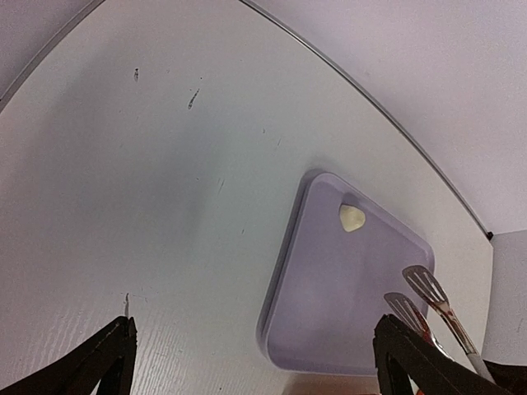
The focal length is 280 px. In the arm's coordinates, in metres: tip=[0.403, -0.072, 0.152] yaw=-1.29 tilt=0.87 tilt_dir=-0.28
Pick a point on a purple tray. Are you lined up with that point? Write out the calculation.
Purple tray: at (324, 308)
Where the gripper would land if lowered vertically: (163, 296)
Gap right in the image ≈ 0.173 m
Gap up in the image ≈ -0.022 m
Image right, in the arm's axes = (cos(yaw), sin(yaw)) = (cos(-1.29), sin(-1.29)) = (0.277, -0.961)
Image up, in the arm's axes = (-sin(yaw), cos(yaw)) = (0.961, 0.277)
Move = gap right × image right + gap up × image up = 0.173 × (0.277, -0.961) + (-0.022) × (0.961, 0.277) = (0.027, -0.172) m
Target = tip + move = (0.403, -0.072) + (0.027, -0.172) = (0.430, -0.244) m
Distance to move = √(0.027² + (-0.172)²) = 0.174 m
Lined up (within 0.02 m)? 0.174 ≥ 0.02, so no
